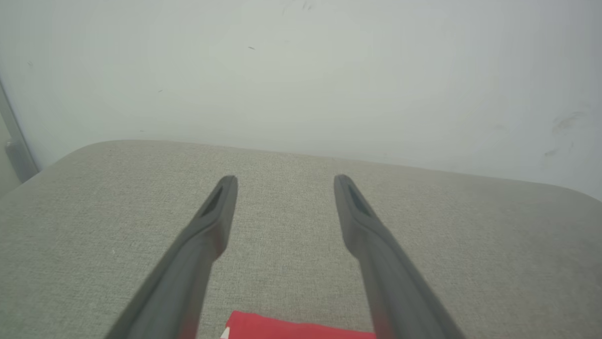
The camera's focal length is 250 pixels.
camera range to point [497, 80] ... 572 mm
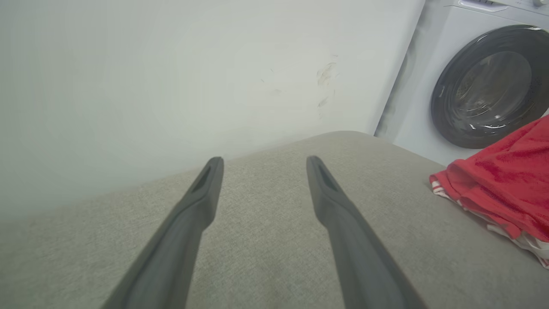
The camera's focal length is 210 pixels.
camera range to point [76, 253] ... 174 mm
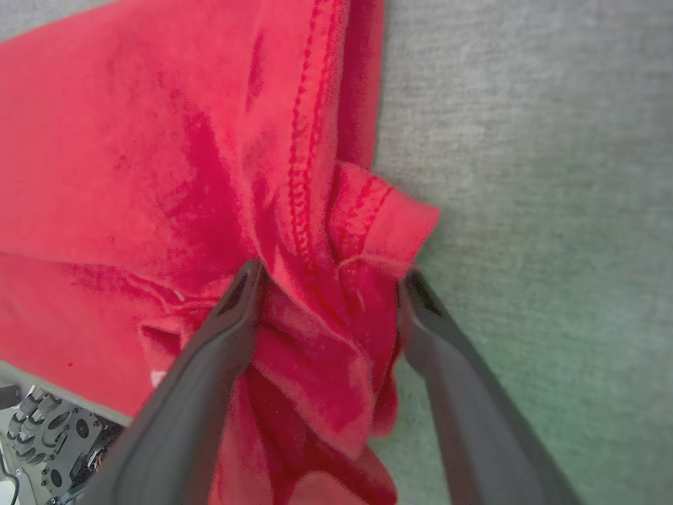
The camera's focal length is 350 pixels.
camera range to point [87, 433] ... 410 mm
